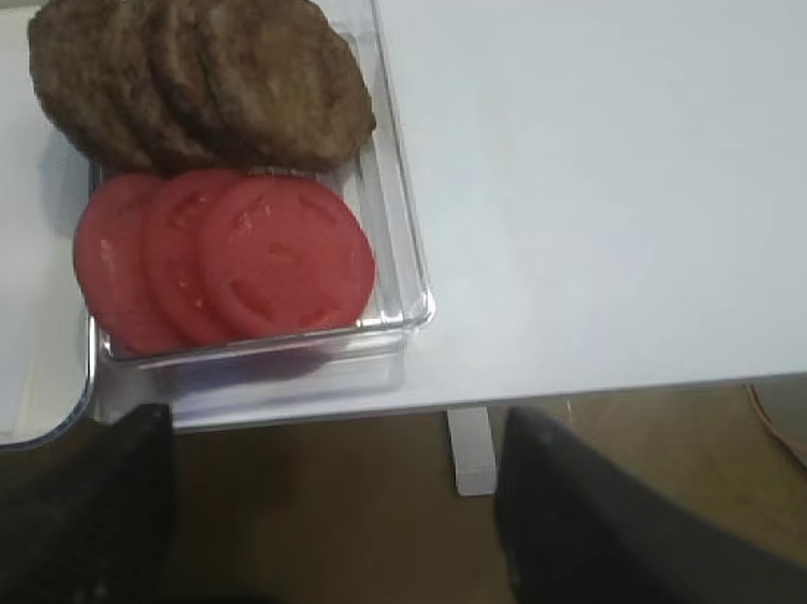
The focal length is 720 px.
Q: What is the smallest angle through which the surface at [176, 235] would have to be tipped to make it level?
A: 24°.
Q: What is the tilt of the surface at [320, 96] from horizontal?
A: 38°.
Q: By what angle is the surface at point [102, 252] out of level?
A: 40°.
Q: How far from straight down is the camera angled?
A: 19°.
